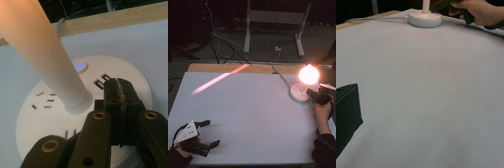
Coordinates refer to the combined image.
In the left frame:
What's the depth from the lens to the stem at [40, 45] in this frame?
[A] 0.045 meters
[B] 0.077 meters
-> [B] 0.077 meters
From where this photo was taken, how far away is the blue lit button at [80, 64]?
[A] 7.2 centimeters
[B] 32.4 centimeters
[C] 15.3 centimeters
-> [C] 15.3 centimeters
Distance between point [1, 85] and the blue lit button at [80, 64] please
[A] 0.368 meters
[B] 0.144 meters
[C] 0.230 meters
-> [B] 0.144 meters
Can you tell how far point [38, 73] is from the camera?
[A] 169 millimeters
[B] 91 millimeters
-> [B] 91 millimeters
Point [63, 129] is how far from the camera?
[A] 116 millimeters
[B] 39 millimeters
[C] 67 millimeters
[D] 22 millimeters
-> [A] 116 millimeters
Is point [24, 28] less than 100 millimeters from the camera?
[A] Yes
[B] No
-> [A] Yes
